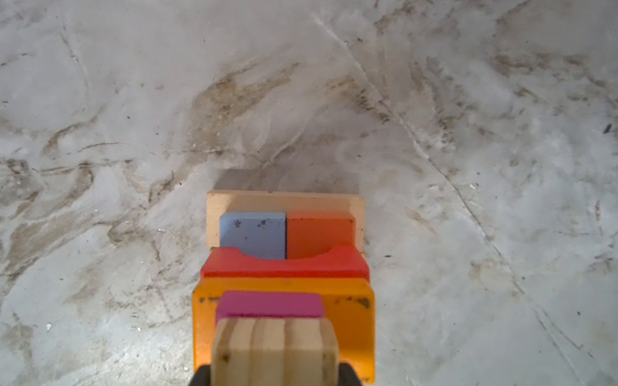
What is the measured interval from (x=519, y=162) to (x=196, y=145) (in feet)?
0.530

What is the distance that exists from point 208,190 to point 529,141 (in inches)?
6.35

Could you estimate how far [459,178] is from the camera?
0.190 m

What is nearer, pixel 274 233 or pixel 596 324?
pixel 274 233

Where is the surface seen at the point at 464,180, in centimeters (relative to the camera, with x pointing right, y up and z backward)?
(7.6, 0.6, -19.0)

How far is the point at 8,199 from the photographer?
0.176 metres

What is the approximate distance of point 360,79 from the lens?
18.1 cm

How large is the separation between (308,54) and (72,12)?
120 mm

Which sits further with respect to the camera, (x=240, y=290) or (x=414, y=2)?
(x=414, y=2)

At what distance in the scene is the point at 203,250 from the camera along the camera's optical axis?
186 millimetres

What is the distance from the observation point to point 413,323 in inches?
7.73

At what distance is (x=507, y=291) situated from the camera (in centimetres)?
19.8

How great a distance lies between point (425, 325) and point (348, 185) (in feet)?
0.256

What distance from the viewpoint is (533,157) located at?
19.1cm

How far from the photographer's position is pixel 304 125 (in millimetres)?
182

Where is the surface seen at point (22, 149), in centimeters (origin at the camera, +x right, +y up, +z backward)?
(-14.8, 2.1, -17.4)

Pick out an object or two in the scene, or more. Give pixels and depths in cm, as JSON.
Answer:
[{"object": "red-orange block", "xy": [319, 234], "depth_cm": 15.8}, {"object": "magenta cube", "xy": [269, 304], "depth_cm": 10.7}, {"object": "red block", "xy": [285, 268], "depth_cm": 12.9}, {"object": "light blue block", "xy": [252, 236], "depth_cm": 15.6}, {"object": "orange block", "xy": [354, 320], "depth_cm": 11.6}]
